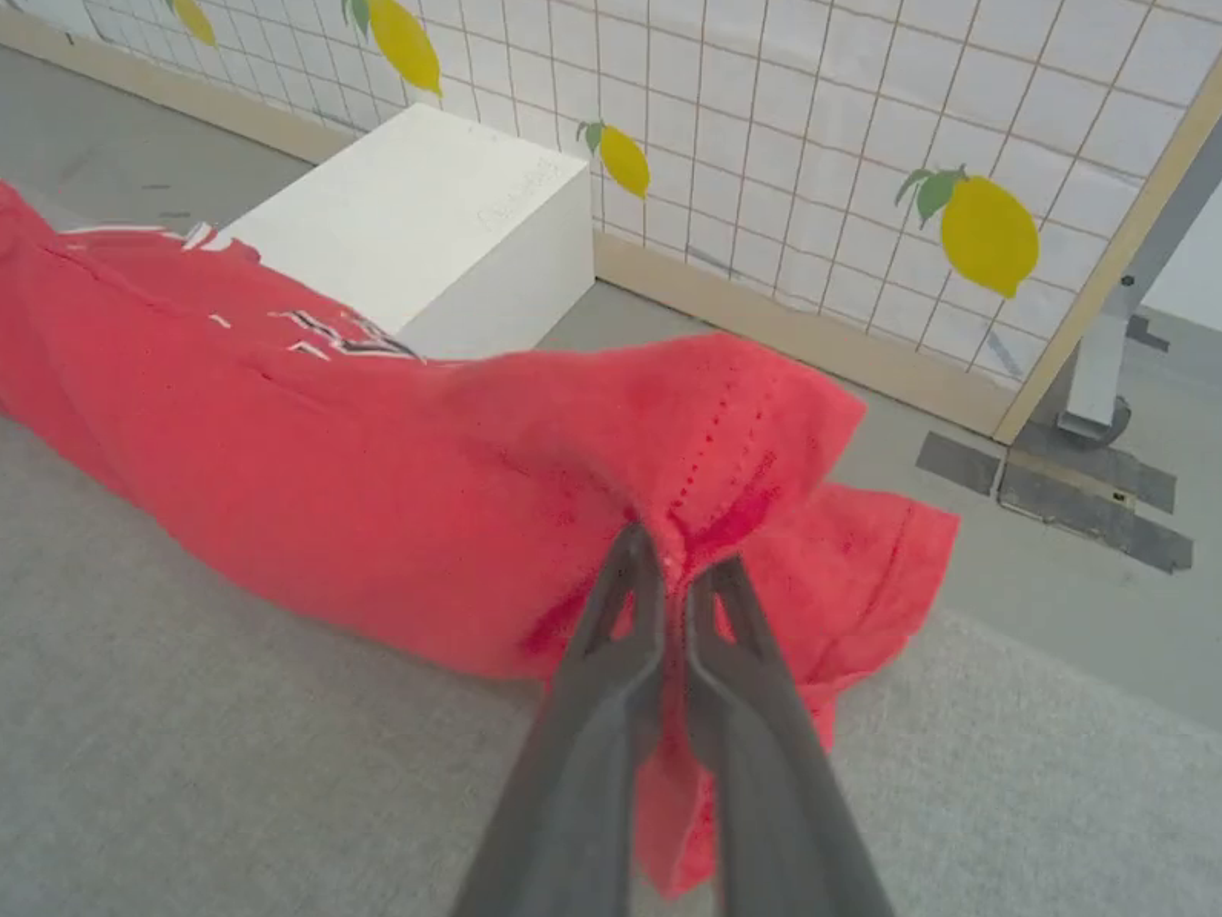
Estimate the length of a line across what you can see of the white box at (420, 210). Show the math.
Real size ≈ 28.3 cm
Endpoints: (327, 159), (578, 299)
Size in the image = sqrt((578 - 327)^2 + (299 - 159)^2) = 287 px
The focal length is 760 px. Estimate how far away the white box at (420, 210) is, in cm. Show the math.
Depth = focal length * real size / size in the image = 760 * 28.3 / 287 = 74.9 cm
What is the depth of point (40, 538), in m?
0.217
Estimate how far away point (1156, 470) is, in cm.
71.8
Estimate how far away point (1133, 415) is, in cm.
75.8
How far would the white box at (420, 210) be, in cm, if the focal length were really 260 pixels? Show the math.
Depth = focal length * real size / size in the image = 260 * 28.3 / 287 = 25.6 cm
